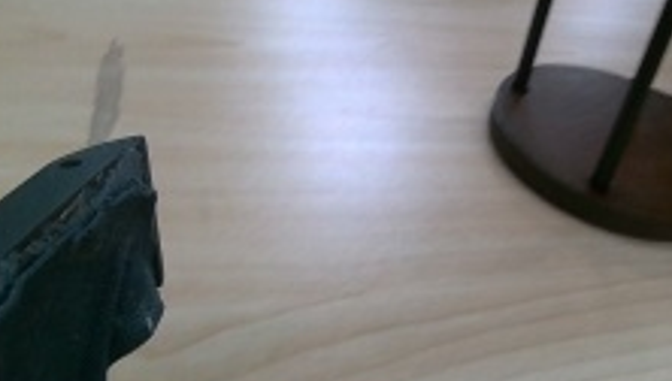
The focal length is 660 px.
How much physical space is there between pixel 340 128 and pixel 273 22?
3.53 inches

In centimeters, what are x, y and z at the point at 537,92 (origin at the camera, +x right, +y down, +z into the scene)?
(8.8, -4.3, 27.7)

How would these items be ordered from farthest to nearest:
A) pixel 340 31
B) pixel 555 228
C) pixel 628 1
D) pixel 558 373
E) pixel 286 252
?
pixel 628 1 > pixel 340 31 > pixel 555 228 > pixel 286 252 > pixel 558 373

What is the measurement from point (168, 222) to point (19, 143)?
0.204 feet

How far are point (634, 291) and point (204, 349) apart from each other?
13.5cm

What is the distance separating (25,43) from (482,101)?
0.631ft

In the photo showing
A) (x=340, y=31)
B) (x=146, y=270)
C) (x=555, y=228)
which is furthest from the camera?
(x=340, y=31)

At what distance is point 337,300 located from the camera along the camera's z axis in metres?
0.192

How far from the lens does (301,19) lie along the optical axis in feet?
1.068

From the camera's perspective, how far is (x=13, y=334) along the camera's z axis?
6.4 centimetres

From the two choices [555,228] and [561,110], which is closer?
[555,228]

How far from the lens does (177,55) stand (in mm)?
284

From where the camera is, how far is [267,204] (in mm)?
220

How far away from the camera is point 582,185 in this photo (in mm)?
230

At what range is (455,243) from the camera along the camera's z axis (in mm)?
216

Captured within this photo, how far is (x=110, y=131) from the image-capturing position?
239mm

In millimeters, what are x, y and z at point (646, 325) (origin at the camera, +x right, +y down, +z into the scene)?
(96, 42, 197)

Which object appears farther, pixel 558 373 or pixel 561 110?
pixel 561 110

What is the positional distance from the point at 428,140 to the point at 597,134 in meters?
0.069

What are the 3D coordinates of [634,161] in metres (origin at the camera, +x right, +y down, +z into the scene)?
(0.116, -0.011, 0.244)

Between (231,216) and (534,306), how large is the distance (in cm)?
9.8

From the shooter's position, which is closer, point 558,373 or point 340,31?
point 558,373

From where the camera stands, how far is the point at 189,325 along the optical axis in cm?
18.0
